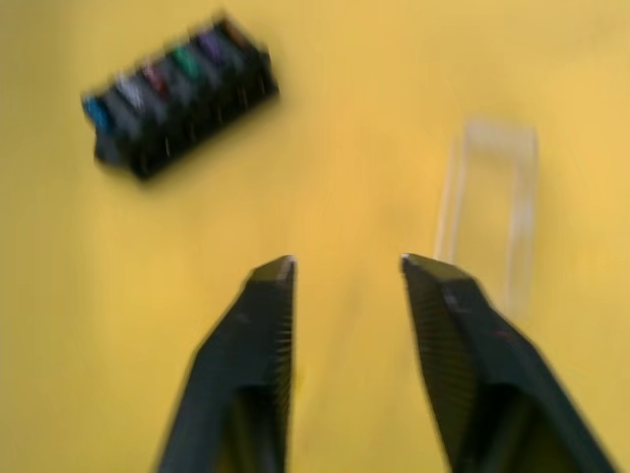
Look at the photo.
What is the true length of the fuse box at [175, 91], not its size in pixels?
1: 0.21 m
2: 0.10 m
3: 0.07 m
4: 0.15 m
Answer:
2
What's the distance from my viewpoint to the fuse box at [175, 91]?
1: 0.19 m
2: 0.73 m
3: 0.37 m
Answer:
1
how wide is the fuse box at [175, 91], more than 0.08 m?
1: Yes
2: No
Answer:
2
